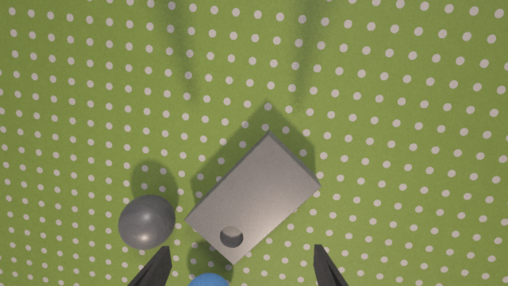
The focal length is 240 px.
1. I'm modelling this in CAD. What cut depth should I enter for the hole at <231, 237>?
0.6 cm
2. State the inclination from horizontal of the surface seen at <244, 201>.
0 degrees
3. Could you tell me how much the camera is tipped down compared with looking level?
78 degrees
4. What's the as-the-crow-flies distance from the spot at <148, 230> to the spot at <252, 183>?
7.8 cm
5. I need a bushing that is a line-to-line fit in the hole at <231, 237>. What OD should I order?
1.7 cm
